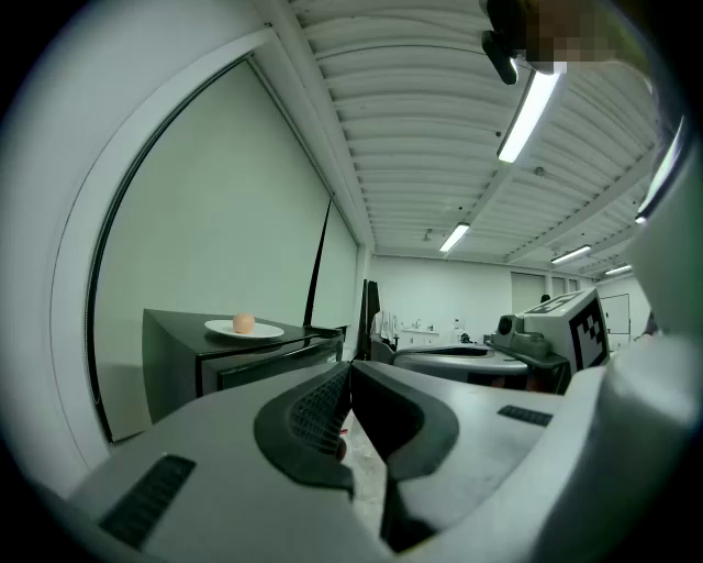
The camera is separated from the spot at pixel (344, 313) by 312 cm.
In camera coordinates, the spot at pixel (376, 235) has a depth of 400 cm.
Looking through the camera, the spot at pixel (289, 310) is about 150 cm away.
As the crow flies, the spot at pixel (344, 313) to the spot at pixel (289, 310) is 171 cm.
Of the spot at pixel (467, 275) and the spot at pixel (277, 166), the lower depth value goes to the spot at pixel (277, 166).
A straight line from the spot at pixel (467, 275) to the spot at pixel (376, 235) would be 273 cm long.
The camera sees the spot at pixel (308, 185) at a depth of 154 cm.
